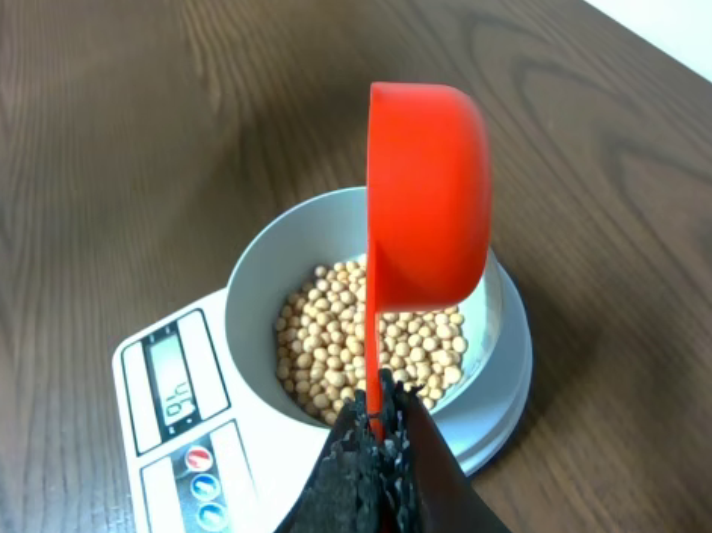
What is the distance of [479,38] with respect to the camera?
440 millimetres

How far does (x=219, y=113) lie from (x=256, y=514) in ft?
1.084

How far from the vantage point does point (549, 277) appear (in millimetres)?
295

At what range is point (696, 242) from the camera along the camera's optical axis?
294mm

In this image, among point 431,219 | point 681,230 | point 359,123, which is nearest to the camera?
point 431,219

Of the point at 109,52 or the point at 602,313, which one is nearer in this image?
the point at 602,313

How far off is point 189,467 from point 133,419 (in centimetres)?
4.7

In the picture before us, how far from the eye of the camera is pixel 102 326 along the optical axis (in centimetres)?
32.4

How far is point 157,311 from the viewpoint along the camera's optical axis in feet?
1.063

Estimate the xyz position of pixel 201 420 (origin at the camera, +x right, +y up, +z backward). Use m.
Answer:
(-0.080, -0.080, -0.256)

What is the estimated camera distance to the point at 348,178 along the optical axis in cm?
36.5

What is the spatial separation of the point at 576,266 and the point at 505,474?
0.436 ft

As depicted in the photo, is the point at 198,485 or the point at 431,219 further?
the point at 198,485

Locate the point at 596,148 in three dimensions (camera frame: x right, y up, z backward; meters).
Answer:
(0.173, 0.085, -0.347)

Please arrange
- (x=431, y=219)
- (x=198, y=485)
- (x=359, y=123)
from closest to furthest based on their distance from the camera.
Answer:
1. (x=431, y=219)
2. (x=198, y=485)
3. (x=359, y=123)

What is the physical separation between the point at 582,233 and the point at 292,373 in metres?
0.205

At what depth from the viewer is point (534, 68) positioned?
40.6 centimetres

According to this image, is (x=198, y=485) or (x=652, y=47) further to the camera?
(x=652, y=47)

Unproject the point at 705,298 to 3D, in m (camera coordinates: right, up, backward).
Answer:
(0.200, -0.018, -0.273)

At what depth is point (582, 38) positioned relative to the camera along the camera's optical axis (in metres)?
0.420

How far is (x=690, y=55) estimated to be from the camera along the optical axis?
0.374 meters

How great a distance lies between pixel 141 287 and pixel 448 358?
22.0 centimetres

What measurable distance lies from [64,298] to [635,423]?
361 millimetres
